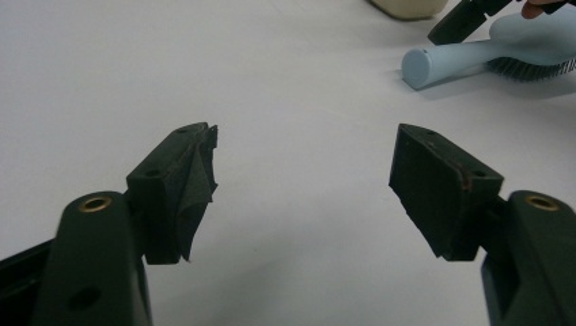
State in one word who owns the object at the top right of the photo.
Unknown

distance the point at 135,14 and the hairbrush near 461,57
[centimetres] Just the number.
28.5

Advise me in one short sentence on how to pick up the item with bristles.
Grip it firmly by the handle, keeping clear of the bristles.

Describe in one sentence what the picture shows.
Two dark gripper fingers are open over a pale surface, with a light blue hairbrush, part of a beige object and someone's fingertips near the top right.

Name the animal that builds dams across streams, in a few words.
The beaver

